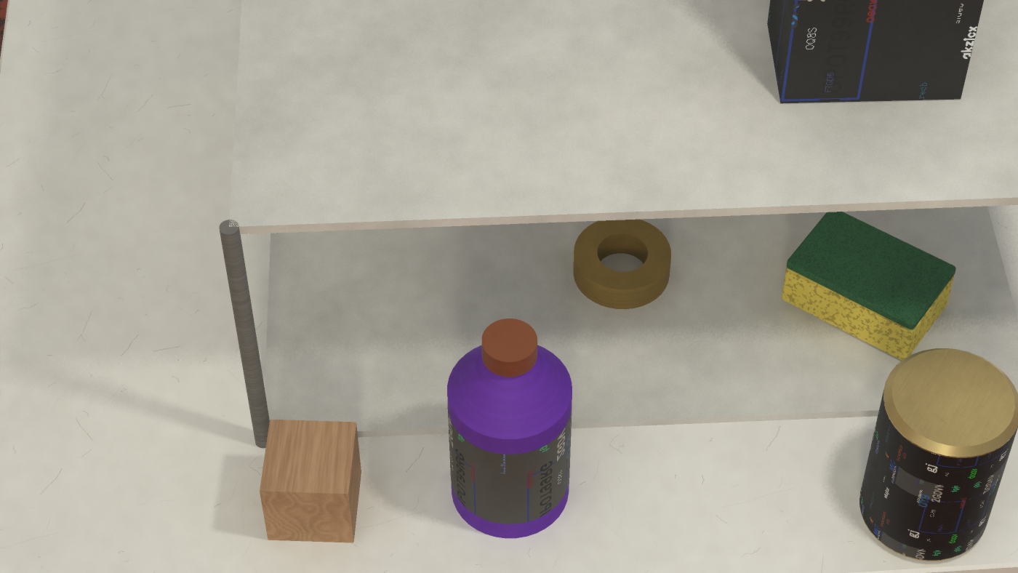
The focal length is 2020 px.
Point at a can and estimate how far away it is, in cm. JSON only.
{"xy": [938, 453], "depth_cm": 107.3}
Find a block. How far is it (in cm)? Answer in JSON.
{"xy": [311, 481], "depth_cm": 113.1}
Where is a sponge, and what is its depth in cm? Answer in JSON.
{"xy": [867, 283], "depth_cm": 123.3}
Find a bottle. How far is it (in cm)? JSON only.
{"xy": [510, 433], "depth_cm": 109.0}
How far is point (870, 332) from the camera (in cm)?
124.0
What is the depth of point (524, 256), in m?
1.297
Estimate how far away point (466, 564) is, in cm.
115.4
